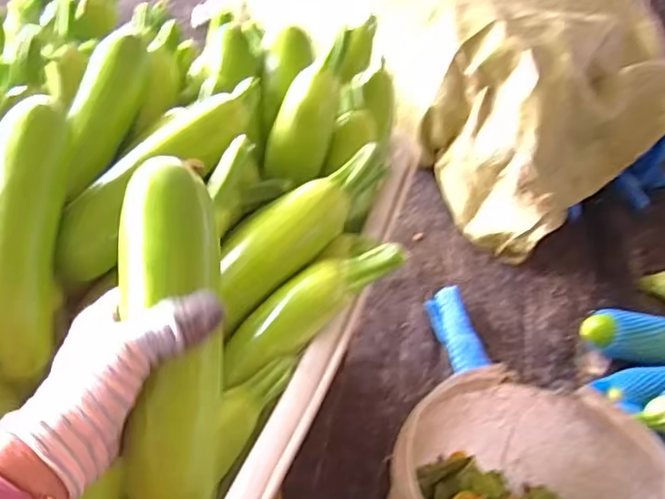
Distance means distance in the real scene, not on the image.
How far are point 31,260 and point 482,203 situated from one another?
84.5 centimetres

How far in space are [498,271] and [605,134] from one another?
31.4cm

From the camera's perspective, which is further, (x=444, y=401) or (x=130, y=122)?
(x=444, y=401)

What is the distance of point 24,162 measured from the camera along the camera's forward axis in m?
0.444

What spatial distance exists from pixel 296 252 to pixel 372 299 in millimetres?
564

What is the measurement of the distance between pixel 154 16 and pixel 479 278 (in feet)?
2.284

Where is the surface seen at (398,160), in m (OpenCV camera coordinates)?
(0.071, -0.098, 0.714)

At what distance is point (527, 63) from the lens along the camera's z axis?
1.097 meters

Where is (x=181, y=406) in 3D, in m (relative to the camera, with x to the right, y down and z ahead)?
(-0.082, 0.086, 0.320)

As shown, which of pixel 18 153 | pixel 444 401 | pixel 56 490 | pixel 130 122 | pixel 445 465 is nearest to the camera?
pixel 56 490

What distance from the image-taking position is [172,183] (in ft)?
1.162

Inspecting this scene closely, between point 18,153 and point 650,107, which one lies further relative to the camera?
point 650,107

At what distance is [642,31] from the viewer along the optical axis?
1415 millimetres

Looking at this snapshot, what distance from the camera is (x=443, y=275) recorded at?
112.2 cm

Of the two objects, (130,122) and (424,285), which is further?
(424,285)

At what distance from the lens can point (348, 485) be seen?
776 millimetres

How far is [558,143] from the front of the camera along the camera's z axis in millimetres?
1093

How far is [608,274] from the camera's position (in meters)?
1.177

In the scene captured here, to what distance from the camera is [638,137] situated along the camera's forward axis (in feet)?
4.019

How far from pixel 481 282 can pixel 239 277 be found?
0.711 meters

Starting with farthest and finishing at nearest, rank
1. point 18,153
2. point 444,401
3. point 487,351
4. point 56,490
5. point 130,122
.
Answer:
point 487,351, point 444,401, point 130,122, point 18,153, point 56,490

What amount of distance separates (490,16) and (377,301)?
547mm

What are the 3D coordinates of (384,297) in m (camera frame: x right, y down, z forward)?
(0.085, 0.084, 1.058)
